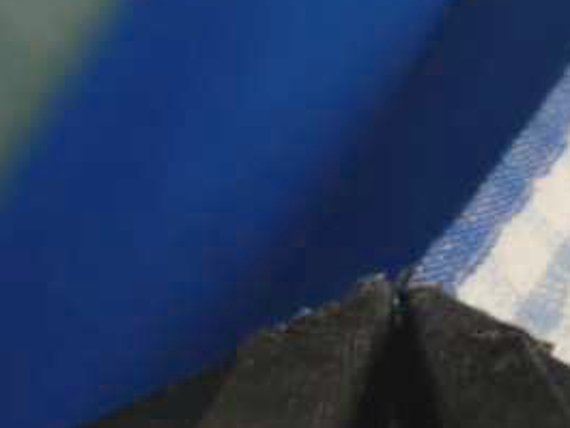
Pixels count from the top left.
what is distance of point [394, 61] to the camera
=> 29.6 cm
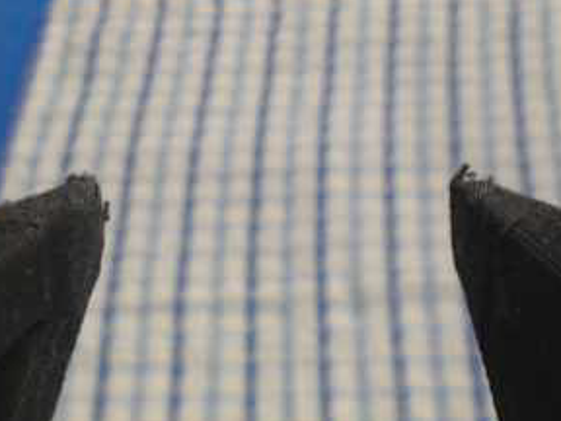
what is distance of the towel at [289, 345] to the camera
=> 45.0 cm
